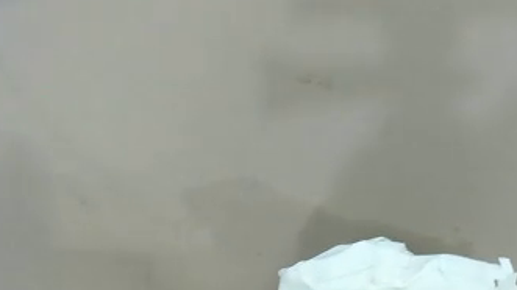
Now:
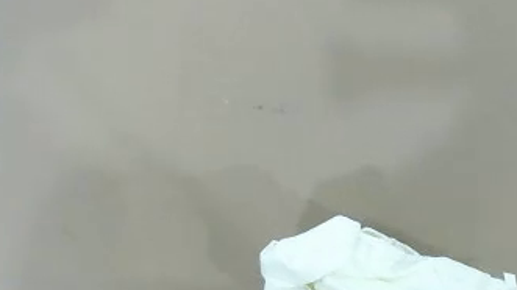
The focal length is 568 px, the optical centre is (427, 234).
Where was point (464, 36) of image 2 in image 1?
[503, 38]
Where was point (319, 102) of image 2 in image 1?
[360, 84]
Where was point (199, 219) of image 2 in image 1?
[222, 190]
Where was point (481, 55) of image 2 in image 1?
[516, 56]
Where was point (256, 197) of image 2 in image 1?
[286, 172]
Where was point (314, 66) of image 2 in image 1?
[359, 49]
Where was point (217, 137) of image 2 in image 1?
[252, 110]
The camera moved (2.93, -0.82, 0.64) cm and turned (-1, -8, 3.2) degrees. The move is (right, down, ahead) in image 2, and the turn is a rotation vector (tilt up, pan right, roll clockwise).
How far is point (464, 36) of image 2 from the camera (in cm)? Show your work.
Same point in image 1: (503, 38)
Lens distortion: too large to triangulate
Depth by eye ≈ 14.0 cm
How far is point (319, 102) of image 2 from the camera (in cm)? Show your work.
Same point in image 1: (360, 84)
Lens distortion: small
Corrected for the turn = (360, 84) rotated by (1, 8, -3.2) degrees = (431, 76)
Shift in x = 431 - 319 = 112 px
Pixels from centre = 431 - 427 = 4 px
Depth = (focal length · move right - pixels from centre · move ahead) / shift = (568 · 2.93 - 4 · 0.64) / 112 = (1664.24 - 2.56) / 112 = 1661.68 / 112 = 14.8 cm
